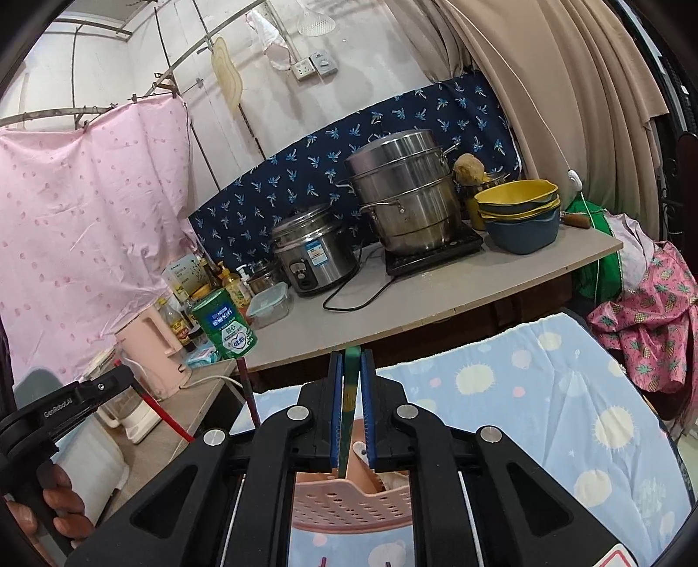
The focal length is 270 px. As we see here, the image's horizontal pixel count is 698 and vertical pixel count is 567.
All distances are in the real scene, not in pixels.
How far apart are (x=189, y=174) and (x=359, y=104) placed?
88.0 centimetres

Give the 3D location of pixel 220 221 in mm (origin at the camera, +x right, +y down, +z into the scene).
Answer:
(-600, -328, 1111)

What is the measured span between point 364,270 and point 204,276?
2.502 feet

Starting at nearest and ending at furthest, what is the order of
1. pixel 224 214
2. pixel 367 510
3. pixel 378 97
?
pixel 367 510 → pixel 378 97 → pixel 224 214

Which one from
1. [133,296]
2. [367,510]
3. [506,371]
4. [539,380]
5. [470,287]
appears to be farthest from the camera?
[133,296]

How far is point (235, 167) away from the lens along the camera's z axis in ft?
3.559

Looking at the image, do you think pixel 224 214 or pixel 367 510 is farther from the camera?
pixel 224 214

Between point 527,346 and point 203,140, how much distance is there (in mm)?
1471

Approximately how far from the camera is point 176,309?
3.061ft

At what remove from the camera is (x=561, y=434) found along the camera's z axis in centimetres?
21.7

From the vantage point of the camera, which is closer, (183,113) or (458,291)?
(458,291)

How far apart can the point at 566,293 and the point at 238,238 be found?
50.53 inches

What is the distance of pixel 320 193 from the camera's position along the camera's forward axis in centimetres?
101.0

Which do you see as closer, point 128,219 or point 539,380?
point 539,380

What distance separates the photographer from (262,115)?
97.1 cm

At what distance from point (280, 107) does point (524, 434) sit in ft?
4.321

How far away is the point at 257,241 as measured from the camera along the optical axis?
1153 mm

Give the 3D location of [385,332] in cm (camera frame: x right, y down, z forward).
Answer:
(7.2, 8.1, 55.4)

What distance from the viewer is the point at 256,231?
1.126m

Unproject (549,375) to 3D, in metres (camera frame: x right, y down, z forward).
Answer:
(0.285, 0.119, 0.299)

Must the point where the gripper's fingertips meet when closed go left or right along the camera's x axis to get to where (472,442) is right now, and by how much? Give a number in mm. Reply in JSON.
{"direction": "right", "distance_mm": 36}

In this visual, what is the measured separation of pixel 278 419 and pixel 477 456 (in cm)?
6.0

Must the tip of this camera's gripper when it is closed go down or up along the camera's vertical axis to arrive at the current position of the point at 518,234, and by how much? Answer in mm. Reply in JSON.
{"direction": "up", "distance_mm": 174}

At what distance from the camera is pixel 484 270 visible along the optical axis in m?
0.589

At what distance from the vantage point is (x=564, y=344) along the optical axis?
0.328 metres

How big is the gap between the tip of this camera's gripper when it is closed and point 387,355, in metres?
0.510

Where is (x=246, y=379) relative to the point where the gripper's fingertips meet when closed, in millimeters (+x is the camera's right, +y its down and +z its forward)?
(-95, 41, 94)
